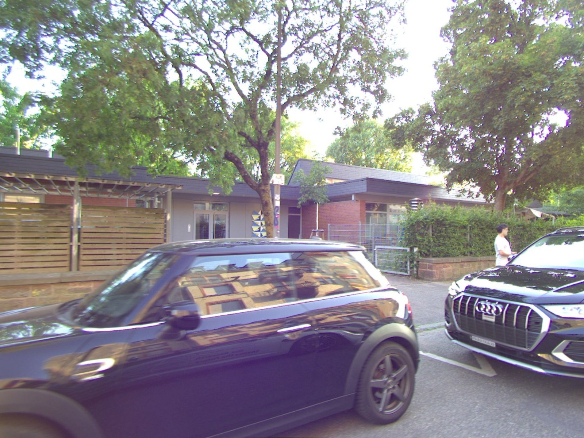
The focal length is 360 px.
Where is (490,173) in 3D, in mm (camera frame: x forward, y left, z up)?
(15496, -8476, 1845)

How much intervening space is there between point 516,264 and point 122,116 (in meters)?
5.65

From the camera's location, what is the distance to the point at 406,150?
64.6 metres

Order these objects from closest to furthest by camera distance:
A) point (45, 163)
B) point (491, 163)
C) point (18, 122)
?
point (45, 163)
point (491, 163)
point (18, 122)

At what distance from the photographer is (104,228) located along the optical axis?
8.15m

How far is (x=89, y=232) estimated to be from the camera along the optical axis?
800cm

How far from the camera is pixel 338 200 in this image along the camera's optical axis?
20206 mm

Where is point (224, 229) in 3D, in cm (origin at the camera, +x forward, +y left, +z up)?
(2081, 394, -57)

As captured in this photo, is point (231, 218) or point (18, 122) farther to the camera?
point (18, 122)

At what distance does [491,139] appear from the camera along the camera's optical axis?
1401cm

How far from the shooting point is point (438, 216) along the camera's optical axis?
11.0 m

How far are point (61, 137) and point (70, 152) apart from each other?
1.07 m

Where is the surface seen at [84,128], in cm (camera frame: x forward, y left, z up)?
(619, 360, 151)

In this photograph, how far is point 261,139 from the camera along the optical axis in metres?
8.87

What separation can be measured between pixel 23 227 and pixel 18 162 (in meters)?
7.68

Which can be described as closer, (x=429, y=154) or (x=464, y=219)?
(x=464, y=219)

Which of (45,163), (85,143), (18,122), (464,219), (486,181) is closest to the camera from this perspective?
(85,143)

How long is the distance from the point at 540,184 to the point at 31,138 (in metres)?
50.2

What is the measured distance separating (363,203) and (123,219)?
51.0 ft

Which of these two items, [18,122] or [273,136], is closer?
[273,136]

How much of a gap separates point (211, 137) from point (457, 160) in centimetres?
1325

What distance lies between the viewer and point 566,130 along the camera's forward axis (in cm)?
1198

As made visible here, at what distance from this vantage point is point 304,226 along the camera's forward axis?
23.1m
